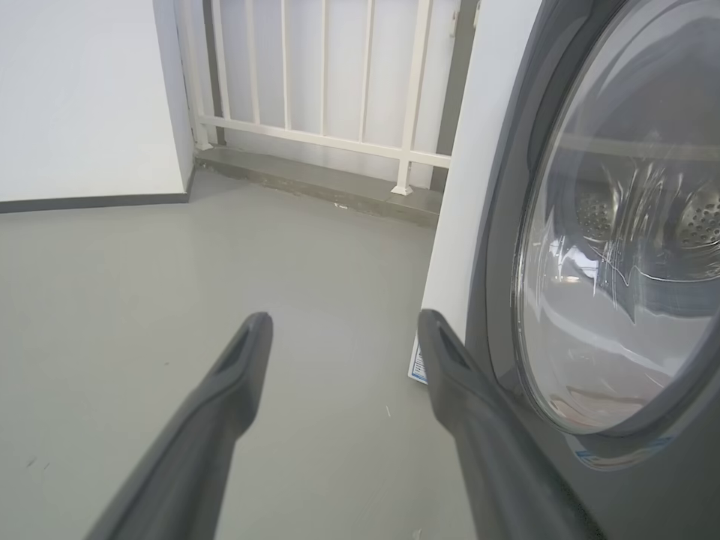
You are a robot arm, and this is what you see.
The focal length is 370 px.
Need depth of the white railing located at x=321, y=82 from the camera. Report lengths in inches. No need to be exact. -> 55 in, roughly.
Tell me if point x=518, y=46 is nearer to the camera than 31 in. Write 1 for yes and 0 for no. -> 1
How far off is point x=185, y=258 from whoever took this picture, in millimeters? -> About 1056 mm.
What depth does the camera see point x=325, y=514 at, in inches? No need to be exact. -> Depth: 20 in.
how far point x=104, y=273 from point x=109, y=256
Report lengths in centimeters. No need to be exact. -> It's about 10 cm.
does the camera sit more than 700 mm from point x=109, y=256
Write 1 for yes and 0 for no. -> 1
